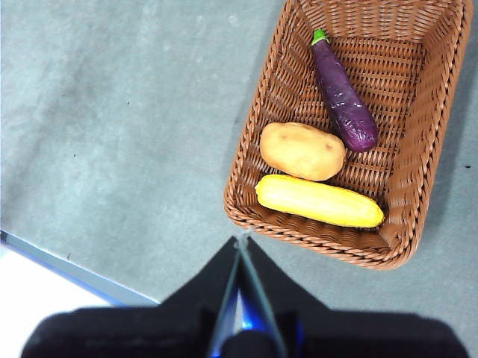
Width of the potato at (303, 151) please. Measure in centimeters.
5.4 centimeters
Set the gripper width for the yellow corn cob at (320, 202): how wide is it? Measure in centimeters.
3.9 centimeters
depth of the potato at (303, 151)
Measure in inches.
13.4 inches
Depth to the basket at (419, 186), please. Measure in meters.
0.296 meters
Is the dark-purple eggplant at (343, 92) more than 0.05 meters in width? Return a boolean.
false
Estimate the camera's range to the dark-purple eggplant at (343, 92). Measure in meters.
0.357 meters
